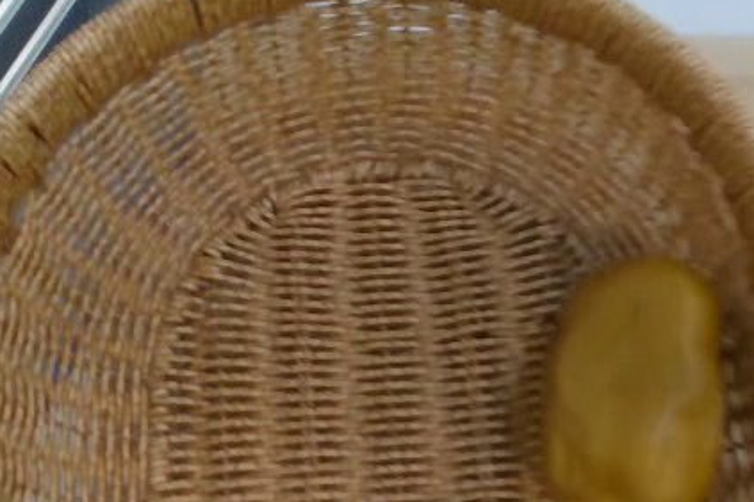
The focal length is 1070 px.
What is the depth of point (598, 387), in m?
0.327
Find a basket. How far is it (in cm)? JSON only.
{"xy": [88, 431], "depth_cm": 36.1}
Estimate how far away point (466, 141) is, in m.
0.411
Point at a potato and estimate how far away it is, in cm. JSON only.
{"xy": [639, 394], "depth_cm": 32.4}
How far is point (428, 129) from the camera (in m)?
0.412
